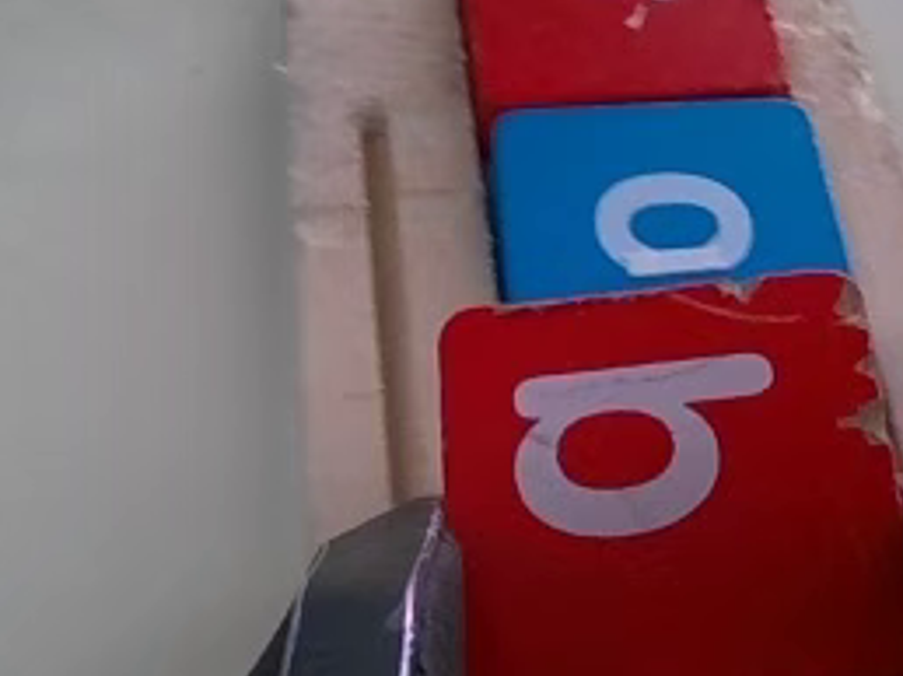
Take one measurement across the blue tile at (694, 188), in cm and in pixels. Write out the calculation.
Physical size ~ 3.2 cm
Endpoints: (491, 209), (825, 176)
Size in pixels = sqrt((825 - 491)**2 + (209 - 176)**2) = 336 px
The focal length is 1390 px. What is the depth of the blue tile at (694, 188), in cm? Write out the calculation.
Depth = focal length * physical size / size in pixels = 1390 * 3.2 / 336 = 13.2 cm
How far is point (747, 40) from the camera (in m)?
0.141
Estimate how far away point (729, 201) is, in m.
0.130
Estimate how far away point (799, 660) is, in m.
0.089
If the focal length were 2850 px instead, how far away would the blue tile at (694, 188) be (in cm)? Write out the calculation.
Depth = focal length * physical size / size in pixels = 2850 * 3.2 / 336 = 27.1 cm
